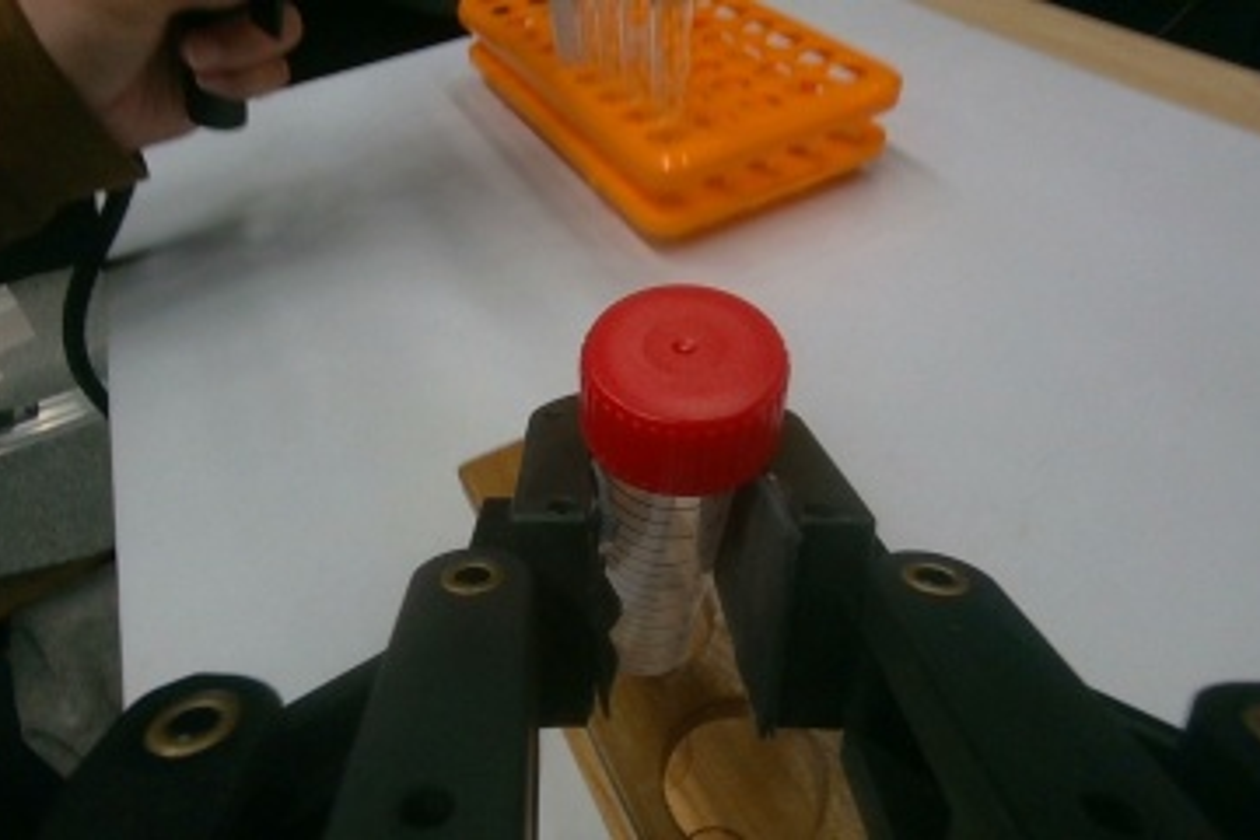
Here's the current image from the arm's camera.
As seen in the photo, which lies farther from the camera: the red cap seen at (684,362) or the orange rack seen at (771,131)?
The orange rack, it's more distant.
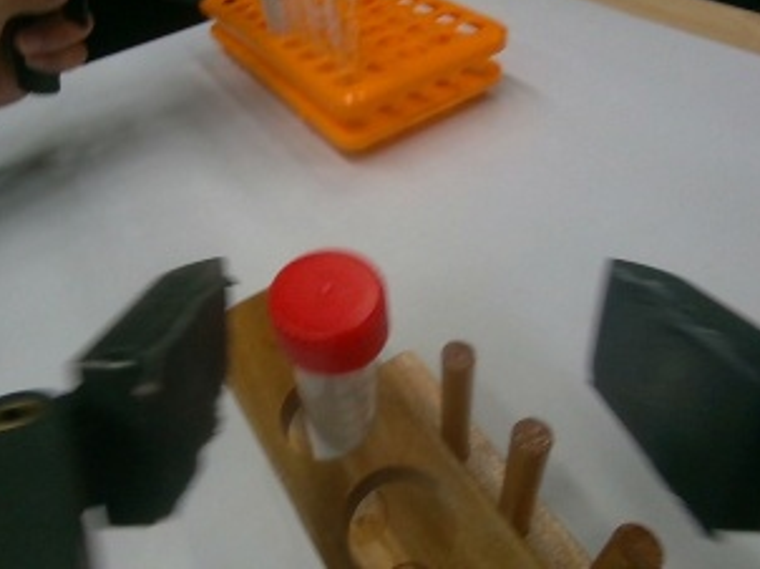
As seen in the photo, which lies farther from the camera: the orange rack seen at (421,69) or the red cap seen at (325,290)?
The orange rack, it's more distant.
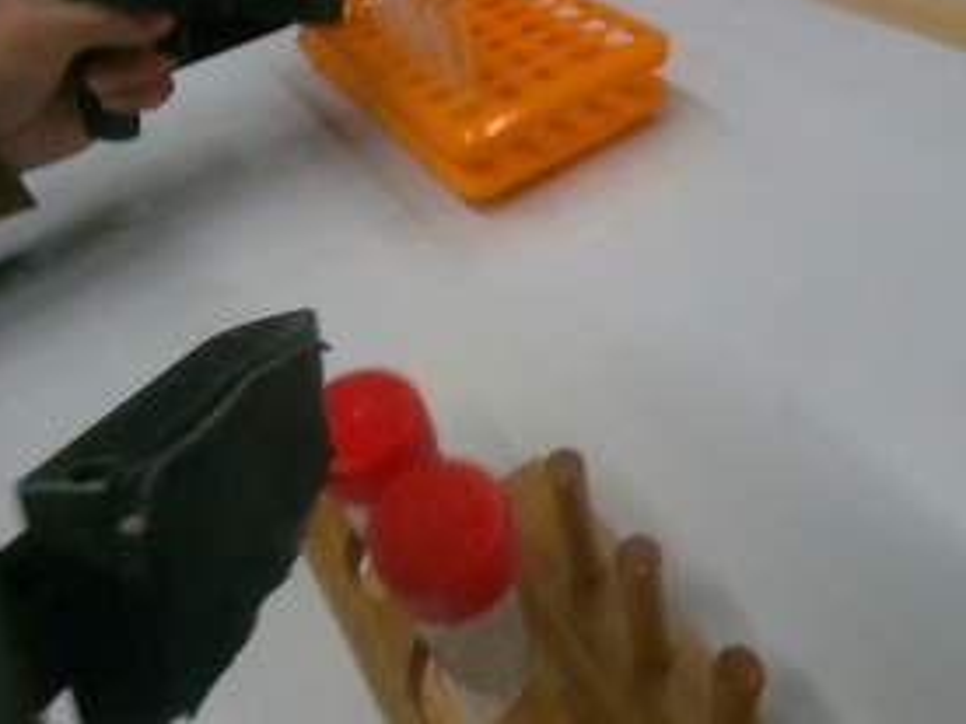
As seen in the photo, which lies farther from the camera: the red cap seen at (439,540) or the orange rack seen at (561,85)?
The orange rack, it's more distant.
